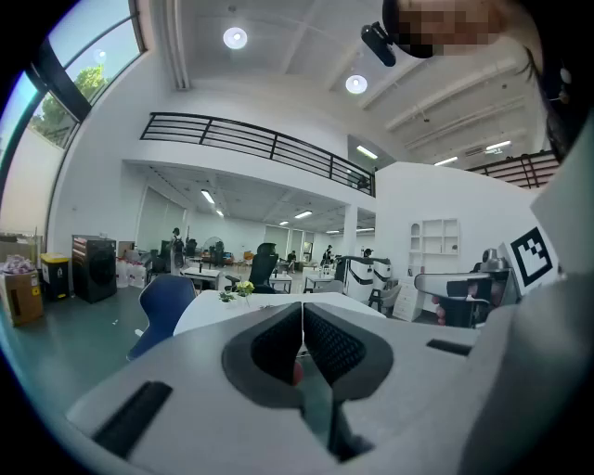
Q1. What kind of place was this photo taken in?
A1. A large open-plan office or workshop

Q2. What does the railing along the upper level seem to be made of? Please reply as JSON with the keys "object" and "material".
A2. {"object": "railing", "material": "metal"}

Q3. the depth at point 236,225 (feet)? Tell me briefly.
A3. About 19.3 ft from the camera.

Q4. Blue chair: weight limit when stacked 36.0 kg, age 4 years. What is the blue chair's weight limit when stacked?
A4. 36.0 kg

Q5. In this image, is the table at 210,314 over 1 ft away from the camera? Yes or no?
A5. Yes.

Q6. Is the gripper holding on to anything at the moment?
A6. No, the gripper doesn't appear to be holding anything.

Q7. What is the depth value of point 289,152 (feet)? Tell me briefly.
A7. 9.5 ft from the camera.

